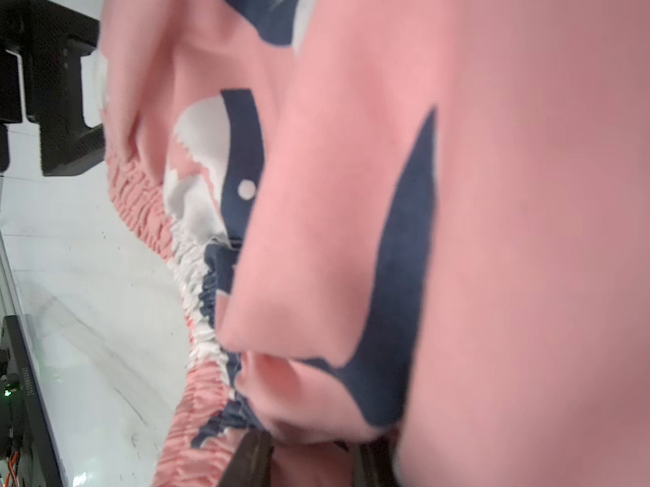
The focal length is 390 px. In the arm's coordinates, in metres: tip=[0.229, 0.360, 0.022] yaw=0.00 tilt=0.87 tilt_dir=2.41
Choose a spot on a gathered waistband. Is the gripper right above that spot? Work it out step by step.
Gathered waistband: at (187, 269)
Where the gripper would land: (319, 450)
Offset right in the image ≈ -0.031 m
Offset up in the image ≈ 0.041 m
Image right, in the arm's axes = (cos(yaw), sin(yaw)) = (cos(0.00), sin(0.00)) = (1.000, 0.000)
Image up, in the arm's axes = (-sin(yaw), cos(yaw)) = (0.000, 1.000)
Move = offset right × image right + offset up × image up = -0.031 × (1.000, 0.000) + 0.041 × (0.000, 1.000) = (-0.031, 0.041) m
Goal = tip + move = (0.229, 0.360) + (-0.031, 0.041) = (0.198, 0.401) m
Length of the move = √((-0.031)² + 0.041²) = 0.051 m
Lined up (within 0.02 m)? 0.051 ≥ 0.02, so no
